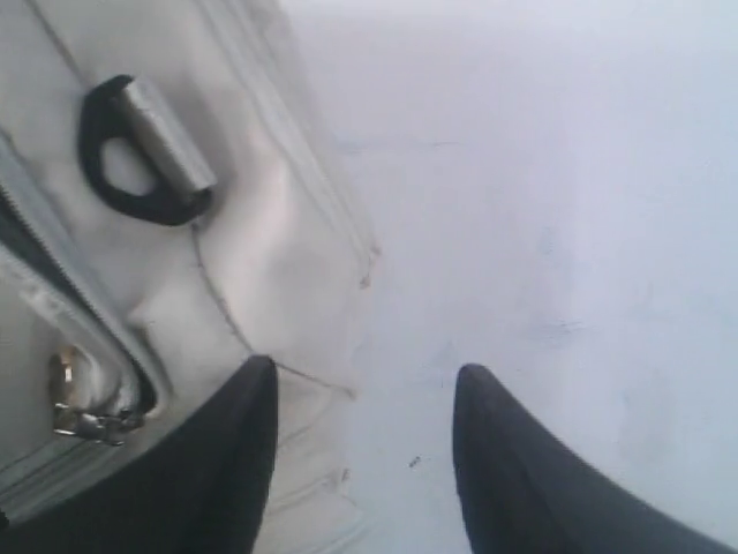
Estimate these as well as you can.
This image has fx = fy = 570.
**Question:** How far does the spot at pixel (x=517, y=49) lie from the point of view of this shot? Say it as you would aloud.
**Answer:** Thirty-five centimetres.

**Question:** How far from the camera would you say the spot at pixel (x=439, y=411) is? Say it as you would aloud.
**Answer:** Thirty-one centimetres.

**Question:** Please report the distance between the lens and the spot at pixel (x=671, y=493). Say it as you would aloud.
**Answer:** Twenty-nine centimetres.

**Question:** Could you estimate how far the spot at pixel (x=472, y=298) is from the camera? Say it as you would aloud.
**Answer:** Thirty-two centimetres.

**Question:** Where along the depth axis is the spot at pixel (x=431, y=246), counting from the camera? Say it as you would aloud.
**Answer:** Thirty-three centimetres.

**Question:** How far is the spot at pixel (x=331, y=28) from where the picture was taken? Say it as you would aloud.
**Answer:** Thirty-seven centimetres.

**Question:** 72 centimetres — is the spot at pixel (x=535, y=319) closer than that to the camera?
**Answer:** Yes.

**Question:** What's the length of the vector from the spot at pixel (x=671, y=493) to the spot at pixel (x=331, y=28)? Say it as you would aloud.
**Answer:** Thirty-three centimetres.

